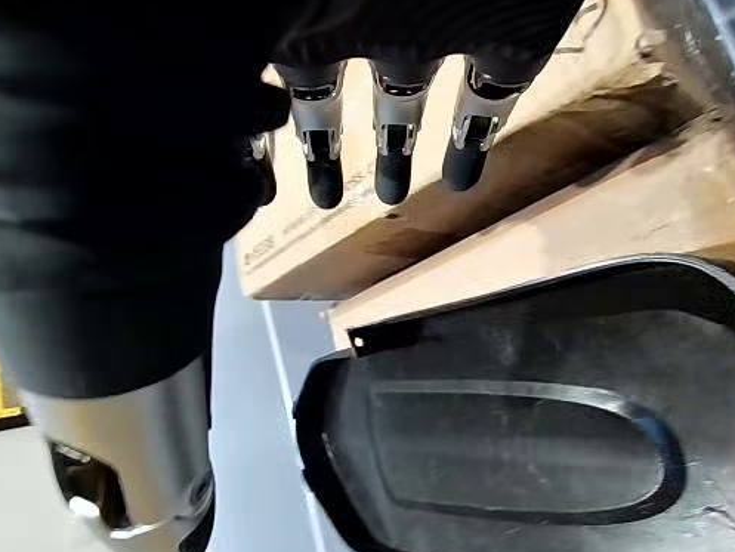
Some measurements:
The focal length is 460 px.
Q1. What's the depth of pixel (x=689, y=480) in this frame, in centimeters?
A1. 19.9

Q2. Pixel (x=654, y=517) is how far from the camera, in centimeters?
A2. 20.8

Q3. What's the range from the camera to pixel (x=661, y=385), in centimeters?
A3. 20.8

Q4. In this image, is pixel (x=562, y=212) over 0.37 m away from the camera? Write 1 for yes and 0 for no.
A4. 0

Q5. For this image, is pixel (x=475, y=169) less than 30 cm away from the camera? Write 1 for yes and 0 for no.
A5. 1

